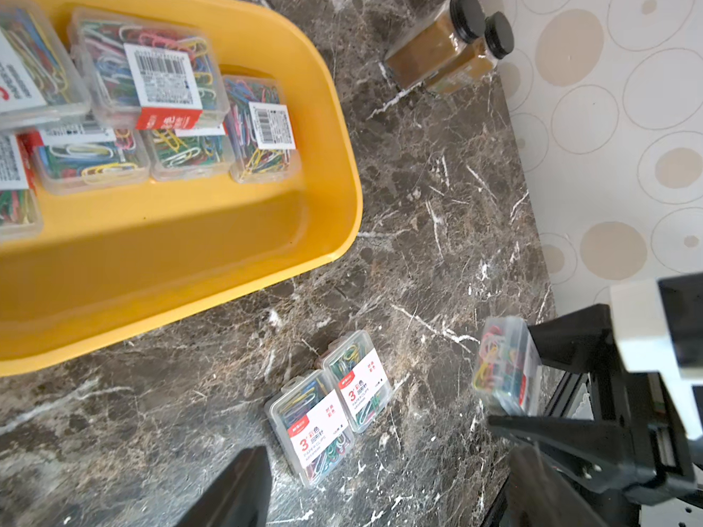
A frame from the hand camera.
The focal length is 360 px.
| closer to camera (the spot at pixel (x=219, y=107) vs the spot at pixel (x=388, y=264)) | spot at pixel (x=219, y=107) |
| the spot at pixel (x=203, y=133) depth from viewpoint (cm) | 25 |
| the yellow storage box at (x=157, y=276) distance from lens (cm) | 24 |
